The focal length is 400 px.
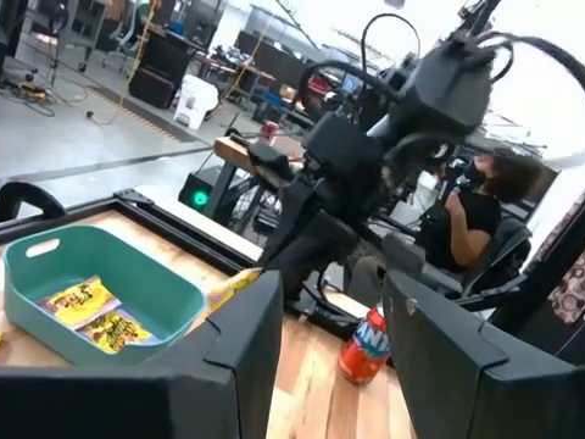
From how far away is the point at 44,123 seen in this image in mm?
3407

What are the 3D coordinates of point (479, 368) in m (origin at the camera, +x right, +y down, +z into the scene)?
(0.029, 0.023, 0.059)

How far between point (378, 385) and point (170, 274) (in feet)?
1.270

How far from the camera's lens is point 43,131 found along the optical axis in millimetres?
3266

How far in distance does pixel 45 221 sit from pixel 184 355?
65.9cm

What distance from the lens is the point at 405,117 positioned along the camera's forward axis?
292 millimetres

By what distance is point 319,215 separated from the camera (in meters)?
0.312

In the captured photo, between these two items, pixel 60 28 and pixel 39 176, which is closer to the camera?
pixel 39 176

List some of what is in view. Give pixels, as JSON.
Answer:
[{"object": "person", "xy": [482, 207]}]

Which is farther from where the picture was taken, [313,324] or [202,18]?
[202,18]

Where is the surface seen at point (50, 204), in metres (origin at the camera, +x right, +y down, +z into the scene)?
(-0.375, -0.024, 0.617)

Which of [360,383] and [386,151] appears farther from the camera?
[360,383]

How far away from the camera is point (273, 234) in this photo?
32.7 centimetres

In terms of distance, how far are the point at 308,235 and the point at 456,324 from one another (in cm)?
24.3

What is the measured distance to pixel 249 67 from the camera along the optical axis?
17.089 feet

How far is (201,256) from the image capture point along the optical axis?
759mm

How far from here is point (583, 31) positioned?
3823mm

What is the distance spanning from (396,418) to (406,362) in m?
0.587
